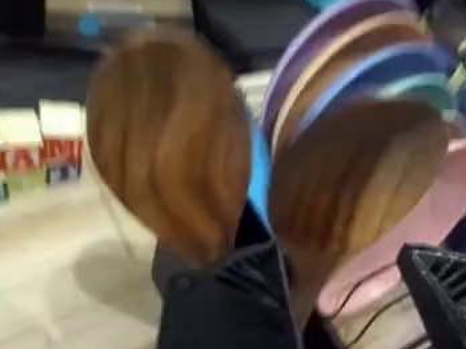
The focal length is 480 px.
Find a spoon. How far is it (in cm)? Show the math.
Position in the image: (169, 136)
Edges: (120, 200), (232, 88)
Size in pixels = sqrt((232 - 120)^2 + (200 - 88)^2) = 158 px
Actual size: about 6.8 cm
Distance = focal length * actual size / size in pixels = 480 * 6.8 / 158 = 20.7 cm
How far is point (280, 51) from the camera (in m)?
1.332
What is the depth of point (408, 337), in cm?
44.5
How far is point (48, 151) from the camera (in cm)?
36.7
